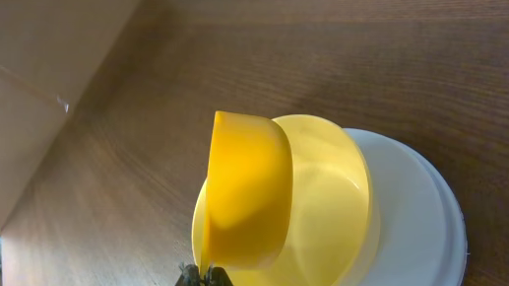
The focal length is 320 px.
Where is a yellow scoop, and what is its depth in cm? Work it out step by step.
Position in the image: (249, 170)
Endpoints: (207, 191), (291, 199)
Apparent span = √((291 − 207)² + (199 − 191)²) = 84 px
Real span ≈ 3.0 cm
Depth = focal length × real span / apparent span = 320 × 3.0 / 84 = 11.4 cm
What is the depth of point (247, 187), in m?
0.109
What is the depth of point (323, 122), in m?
0.180
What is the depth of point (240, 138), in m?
0.116
